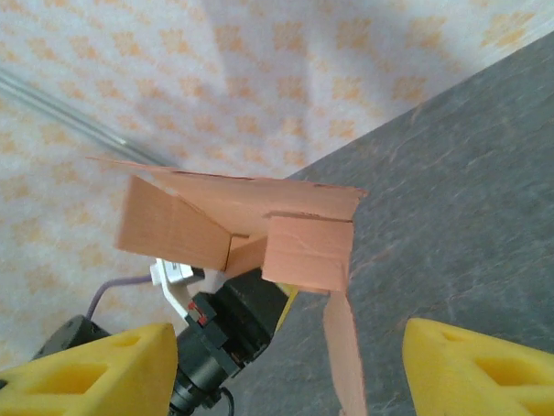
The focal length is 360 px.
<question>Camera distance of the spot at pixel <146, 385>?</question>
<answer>approximately 77 millimetres</answer>
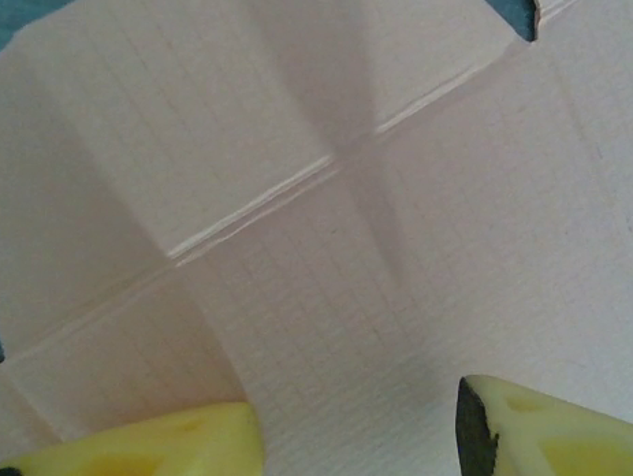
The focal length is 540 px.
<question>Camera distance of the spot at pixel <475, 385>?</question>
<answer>approximately 85 millimetres</answer>
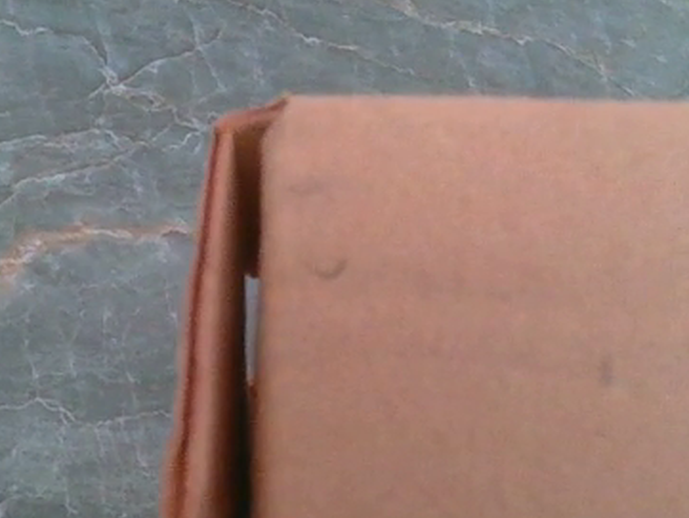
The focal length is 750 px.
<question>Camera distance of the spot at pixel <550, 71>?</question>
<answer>approximately 342 millimetres</answer>
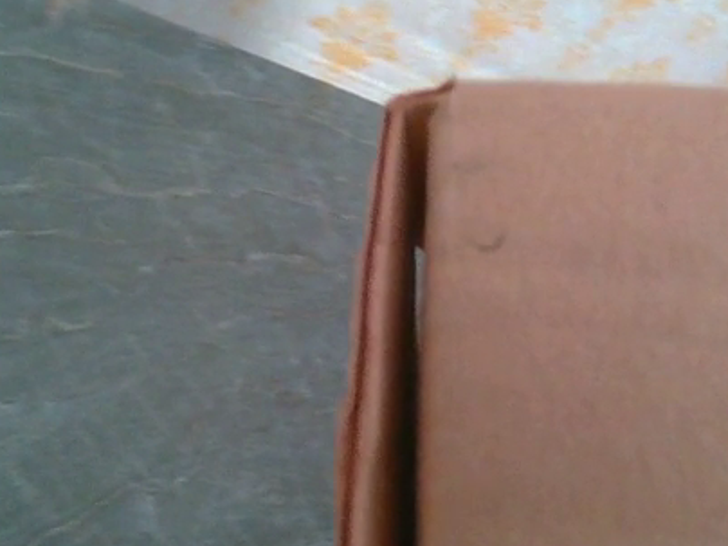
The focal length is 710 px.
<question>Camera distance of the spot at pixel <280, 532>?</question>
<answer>approximately 263 millimetres</answer>
